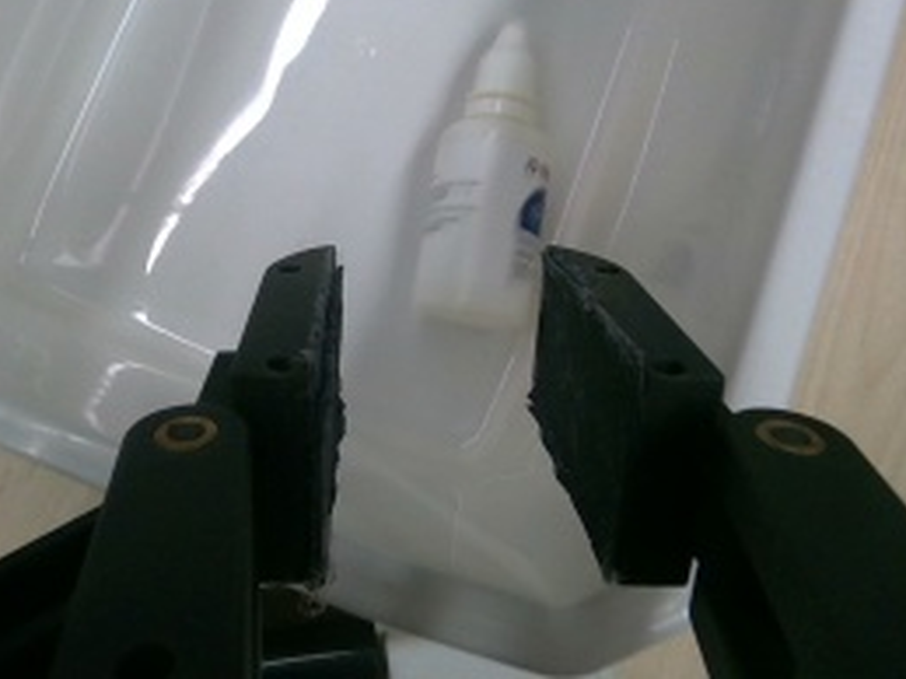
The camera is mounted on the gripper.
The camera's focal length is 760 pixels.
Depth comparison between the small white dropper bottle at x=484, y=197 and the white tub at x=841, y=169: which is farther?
small white dropper bottle
